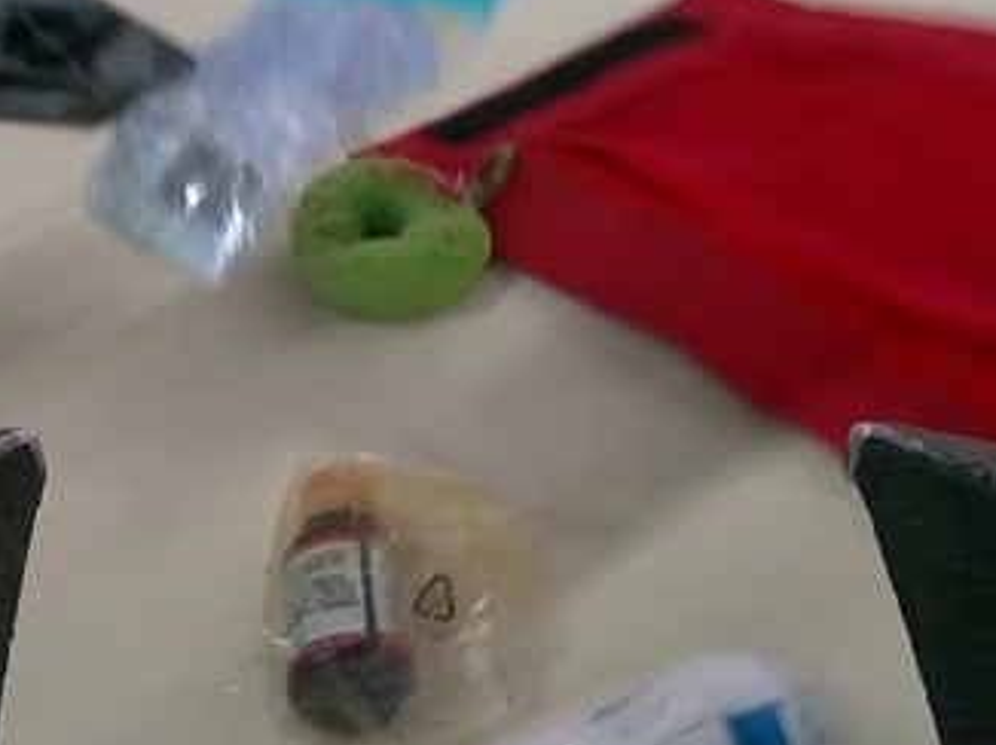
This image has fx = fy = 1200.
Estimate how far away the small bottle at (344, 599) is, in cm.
25.2
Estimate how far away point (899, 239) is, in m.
0.32
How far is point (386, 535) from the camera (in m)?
0.28
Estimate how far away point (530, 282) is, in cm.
36.1
